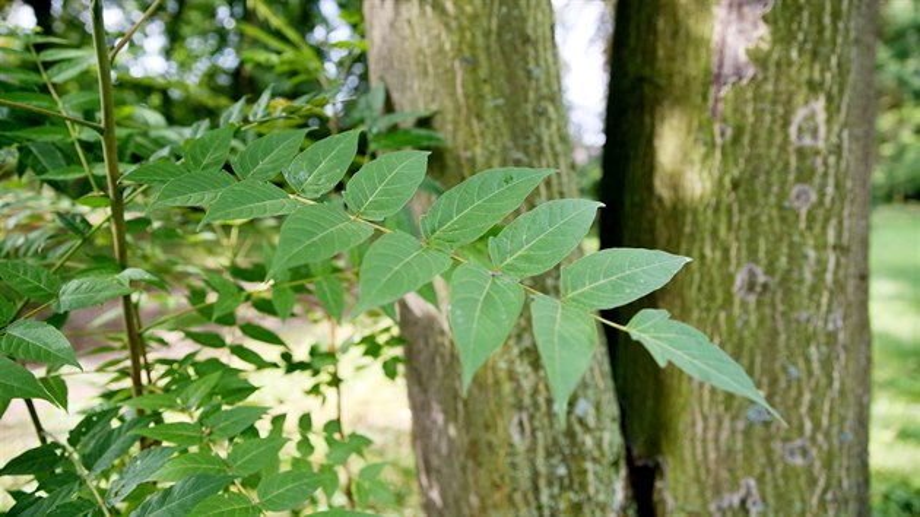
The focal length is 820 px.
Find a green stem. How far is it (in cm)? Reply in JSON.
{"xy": [66, 121], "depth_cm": 62.8}
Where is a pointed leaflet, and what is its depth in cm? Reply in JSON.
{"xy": [692, 354], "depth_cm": 37.3}
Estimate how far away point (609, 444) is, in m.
0.825
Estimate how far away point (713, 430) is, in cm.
85.0
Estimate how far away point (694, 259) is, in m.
0.850
